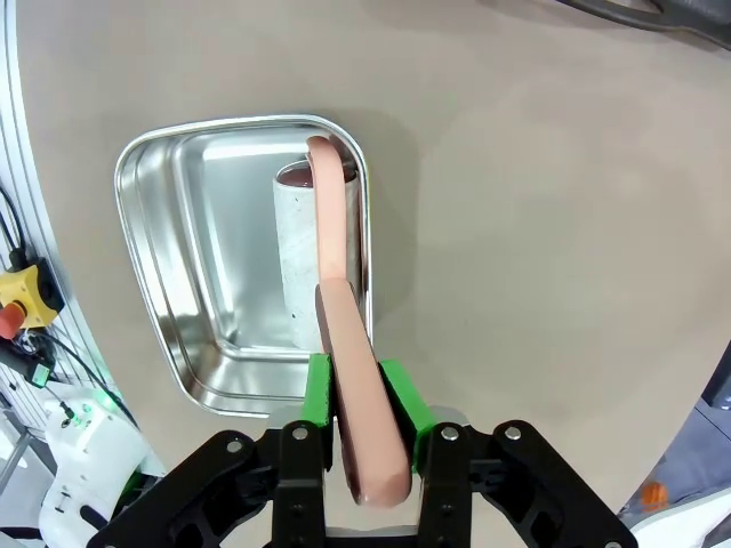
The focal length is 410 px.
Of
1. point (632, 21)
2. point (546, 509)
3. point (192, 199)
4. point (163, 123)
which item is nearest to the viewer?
point (546, 509)

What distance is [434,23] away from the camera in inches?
7.30

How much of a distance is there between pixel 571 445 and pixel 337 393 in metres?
0.332

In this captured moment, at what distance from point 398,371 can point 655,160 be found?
219 millimetres

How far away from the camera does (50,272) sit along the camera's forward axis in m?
0.445

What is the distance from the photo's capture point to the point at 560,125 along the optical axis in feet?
0.686

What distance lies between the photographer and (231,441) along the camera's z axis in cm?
9.9

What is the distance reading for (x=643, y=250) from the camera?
24.6 cm

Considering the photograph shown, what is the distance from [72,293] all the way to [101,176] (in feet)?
1.097

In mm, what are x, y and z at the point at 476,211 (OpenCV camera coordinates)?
(66, -42, 240)

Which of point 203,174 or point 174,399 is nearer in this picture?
point 203,174

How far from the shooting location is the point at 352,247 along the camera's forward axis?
202 millimetres

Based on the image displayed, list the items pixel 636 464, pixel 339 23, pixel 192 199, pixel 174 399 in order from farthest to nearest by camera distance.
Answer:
pixel 636 464 → pixel 174 399 → pixel 192 199 → pixel 339 23

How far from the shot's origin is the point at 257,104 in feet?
0.693

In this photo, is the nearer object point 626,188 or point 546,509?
point 546,509

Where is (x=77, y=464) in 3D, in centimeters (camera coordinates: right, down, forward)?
(-44.6, 28.1, 48.0)

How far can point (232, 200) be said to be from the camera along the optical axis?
0.240m

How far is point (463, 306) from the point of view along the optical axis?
0.898 ft

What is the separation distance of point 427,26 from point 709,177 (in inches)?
8.71

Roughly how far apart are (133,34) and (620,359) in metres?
0.424

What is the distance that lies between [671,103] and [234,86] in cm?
26.6

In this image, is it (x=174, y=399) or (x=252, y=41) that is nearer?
(x=252, y=41)

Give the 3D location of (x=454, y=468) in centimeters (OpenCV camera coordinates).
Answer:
(2.1, 4.5, 9.1)
